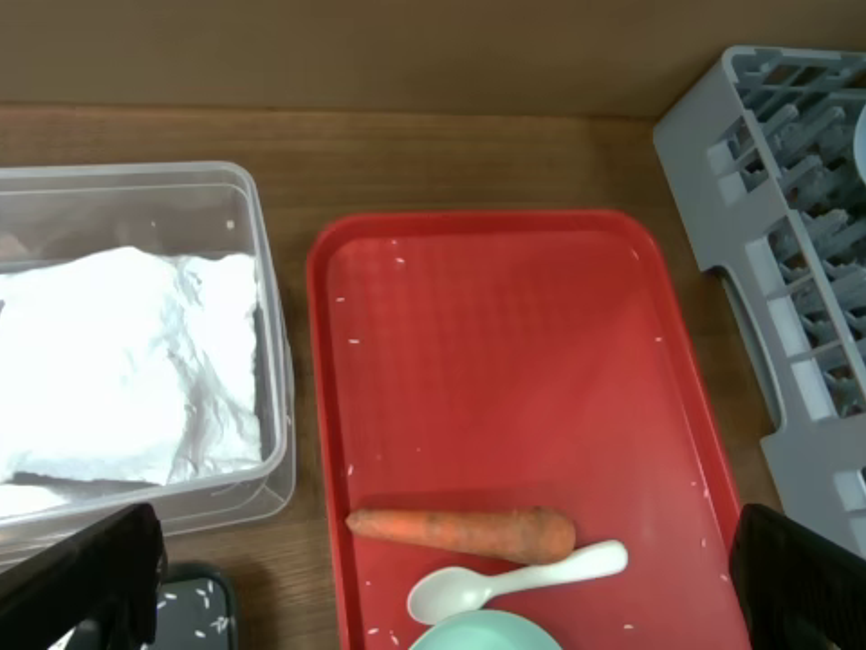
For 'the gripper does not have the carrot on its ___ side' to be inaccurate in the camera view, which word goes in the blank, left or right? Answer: Right.
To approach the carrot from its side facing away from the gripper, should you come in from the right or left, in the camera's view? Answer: Right.
